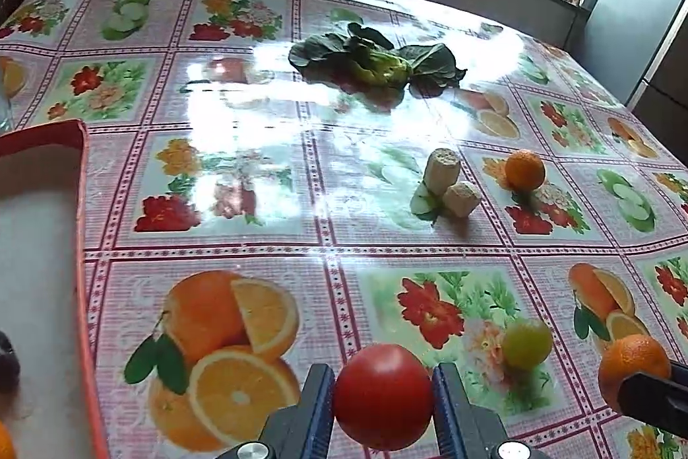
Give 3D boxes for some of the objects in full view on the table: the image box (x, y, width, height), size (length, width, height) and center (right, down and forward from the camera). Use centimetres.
1. green grape: [502, 320, 51, 51], [2.5, 1.8, 2.3], [9.1, 5.9, 18.7] cm

